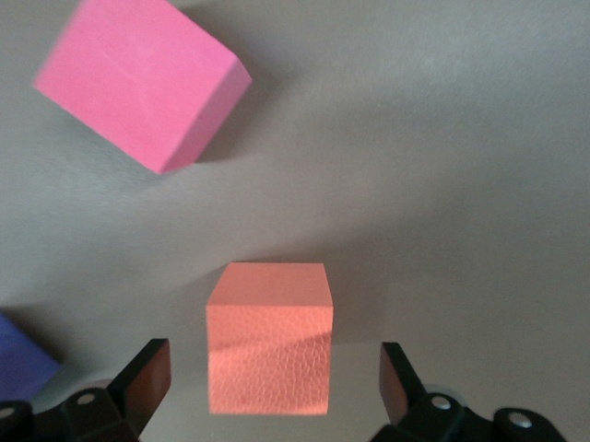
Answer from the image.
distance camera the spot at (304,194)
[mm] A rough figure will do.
215

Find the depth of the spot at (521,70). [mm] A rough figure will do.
201

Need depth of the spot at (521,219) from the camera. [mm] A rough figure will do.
221

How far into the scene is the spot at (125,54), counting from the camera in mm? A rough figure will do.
140

